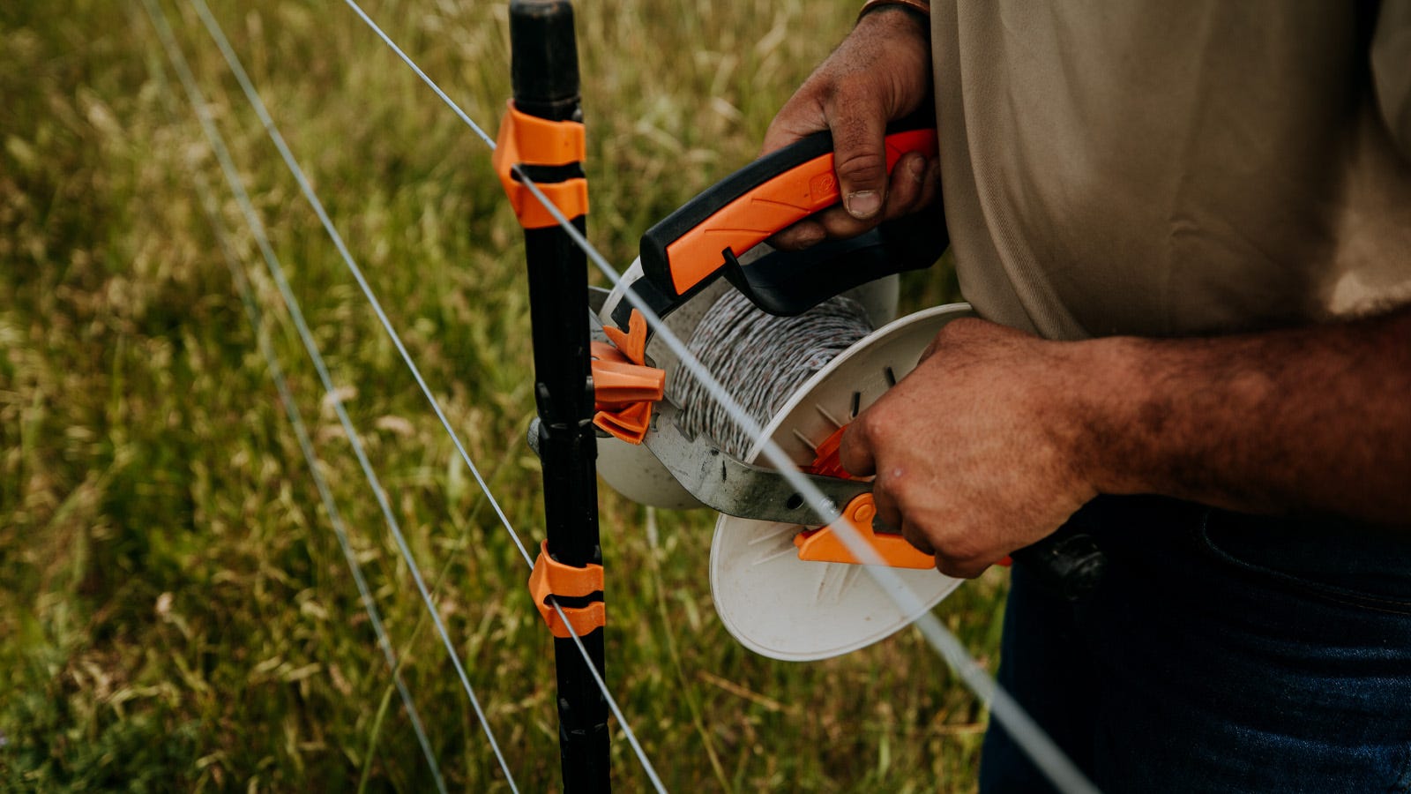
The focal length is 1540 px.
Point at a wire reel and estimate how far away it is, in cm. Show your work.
Position in the image: (768, 549)
Opposite edges: (785, 659), (853, 291)
Size in the image = √((853 − 785)² + (659 − 291)²) = 374 px
Actual size ≈ 20.5 cm
Distance = focal length × actual size ÷ size in the image = 1540 × 20.5 ÷ 374 = 84.4 cm
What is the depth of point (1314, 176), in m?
0.611
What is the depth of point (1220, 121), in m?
0.622
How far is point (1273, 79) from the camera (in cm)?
60.5
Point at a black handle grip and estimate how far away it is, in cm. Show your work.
Position in the image: (768, 213)
Opposite edges: (644, 262), (937, 211)
Size in the image = √((937 − 644)² + (262 − 211)²) = 297 px
Actual size ≈ 15.1 cm
Distance = focal length × actual size ÷ size in the image = 1540 × 15.1 ÷ 297 = 78.3 cm
